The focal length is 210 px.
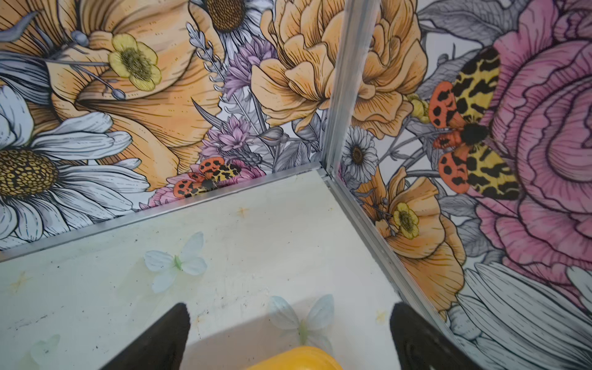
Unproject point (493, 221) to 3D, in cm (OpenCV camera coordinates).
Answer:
(24.7, 2.9, 25.2)

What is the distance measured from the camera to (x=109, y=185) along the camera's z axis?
39.2 centimetres

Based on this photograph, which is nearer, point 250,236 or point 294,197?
point 250,236

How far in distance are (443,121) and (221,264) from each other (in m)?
0.398

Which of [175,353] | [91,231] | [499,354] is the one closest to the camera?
[175,353]

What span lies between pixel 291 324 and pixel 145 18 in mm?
437

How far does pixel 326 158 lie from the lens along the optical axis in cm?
55.1

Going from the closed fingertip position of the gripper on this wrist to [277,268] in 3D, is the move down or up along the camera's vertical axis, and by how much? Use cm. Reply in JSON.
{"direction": "down", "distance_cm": 7.0}

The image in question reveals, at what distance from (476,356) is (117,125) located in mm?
657

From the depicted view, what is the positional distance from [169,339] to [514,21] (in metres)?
0.343

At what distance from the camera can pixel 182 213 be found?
0.436 meters

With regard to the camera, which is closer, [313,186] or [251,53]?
[251,53]

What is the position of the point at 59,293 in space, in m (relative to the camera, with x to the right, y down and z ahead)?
(-0.377, 0.149, 0.337)

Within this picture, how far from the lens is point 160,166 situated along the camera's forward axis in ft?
1.331

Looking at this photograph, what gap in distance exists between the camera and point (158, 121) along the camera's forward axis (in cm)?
34.8

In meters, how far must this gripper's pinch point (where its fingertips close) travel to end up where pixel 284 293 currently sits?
0.267

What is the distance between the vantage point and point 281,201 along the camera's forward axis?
0.458m

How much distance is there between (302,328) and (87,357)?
0.303m

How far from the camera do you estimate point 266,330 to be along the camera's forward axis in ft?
1.012

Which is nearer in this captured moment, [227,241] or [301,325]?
[301,325]

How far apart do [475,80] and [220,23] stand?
0.330 metres

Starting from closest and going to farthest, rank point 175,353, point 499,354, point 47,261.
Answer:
point 175,353, point 499,354, point 47,261

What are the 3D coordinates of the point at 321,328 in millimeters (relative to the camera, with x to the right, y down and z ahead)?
(47, 187, 312)

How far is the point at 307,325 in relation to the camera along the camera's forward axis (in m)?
0.314

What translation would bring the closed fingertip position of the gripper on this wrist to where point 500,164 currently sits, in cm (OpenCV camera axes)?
(23.6, -8.4, 13.7)

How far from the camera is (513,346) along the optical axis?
0.268 meters

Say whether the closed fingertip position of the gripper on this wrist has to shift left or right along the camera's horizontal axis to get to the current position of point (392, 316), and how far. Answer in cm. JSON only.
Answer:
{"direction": "right", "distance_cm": 4.6}
